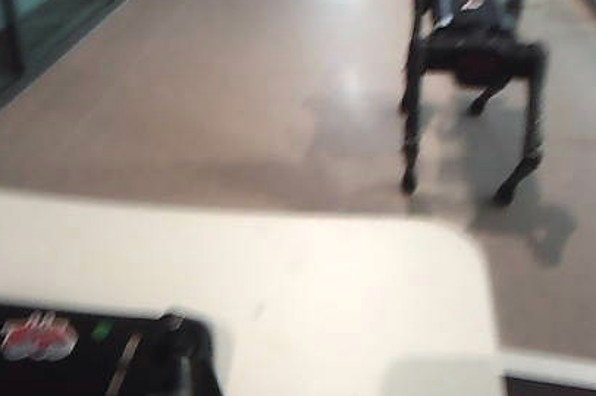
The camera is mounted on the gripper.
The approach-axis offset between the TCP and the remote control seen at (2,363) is 19.8 cm.
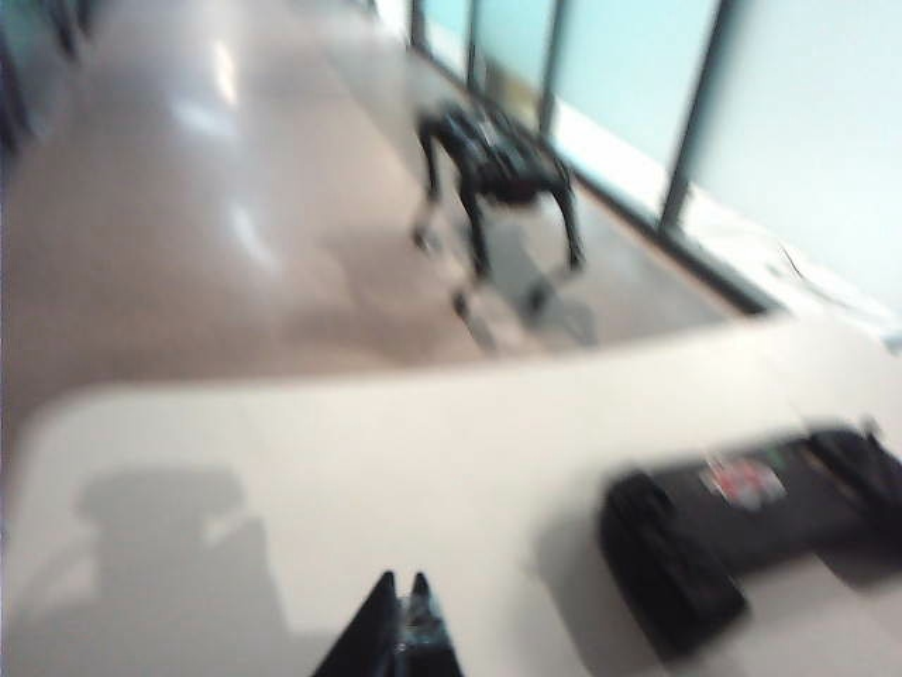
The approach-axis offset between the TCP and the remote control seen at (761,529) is 22.9 cm.
